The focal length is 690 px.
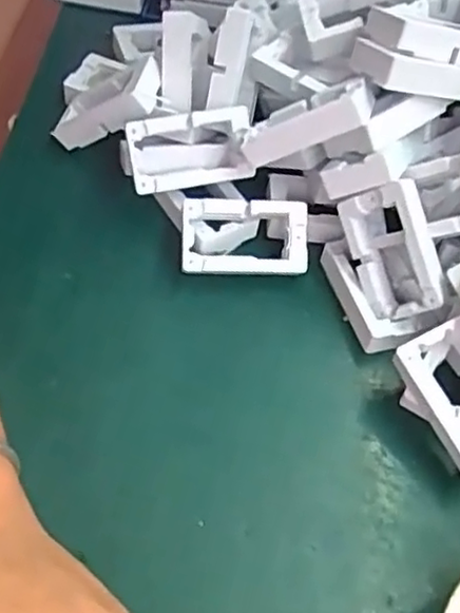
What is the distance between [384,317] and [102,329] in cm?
14.8

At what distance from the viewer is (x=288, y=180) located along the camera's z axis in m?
0.426

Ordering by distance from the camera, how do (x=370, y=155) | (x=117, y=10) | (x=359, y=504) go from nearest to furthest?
(x=359, y=504) → (x=370, y=155) → (x=117, y=10)

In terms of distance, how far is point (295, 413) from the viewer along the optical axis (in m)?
0.345

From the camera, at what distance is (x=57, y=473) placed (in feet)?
1.020

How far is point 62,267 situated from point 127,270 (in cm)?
3.5

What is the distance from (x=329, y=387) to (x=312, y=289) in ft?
0.210

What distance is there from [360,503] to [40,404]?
0.158m

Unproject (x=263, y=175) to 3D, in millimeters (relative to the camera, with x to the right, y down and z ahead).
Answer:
(20, -79, 421)

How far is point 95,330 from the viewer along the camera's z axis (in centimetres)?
36.2

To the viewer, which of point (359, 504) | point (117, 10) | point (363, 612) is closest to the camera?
point (363, 612)

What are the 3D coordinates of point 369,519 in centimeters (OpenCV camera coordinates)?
(6.4, 9.7, 31.4)

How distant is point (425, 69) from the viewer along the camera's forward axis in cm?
35.5

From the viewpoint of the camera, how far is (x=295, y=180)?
425 mm

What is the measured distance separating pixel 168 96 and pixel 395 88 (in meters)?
0.128

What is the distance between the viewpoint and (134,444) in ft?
1.073

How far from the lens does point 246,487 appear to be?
0.319 meters

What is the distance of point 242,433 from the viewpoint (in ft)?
1.101

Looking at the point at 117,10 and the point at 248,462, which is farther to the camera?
the point at 117,10

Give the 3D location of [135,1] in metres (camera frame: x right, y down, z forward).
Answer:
(-0.072, -0.231, 0.527)

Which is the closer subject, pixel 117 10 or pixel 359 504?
pixel 359 504

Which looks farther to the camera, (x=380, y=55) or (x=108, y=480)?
(x=380, y=55)

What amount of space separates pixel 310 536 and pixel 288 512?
0.047 feet
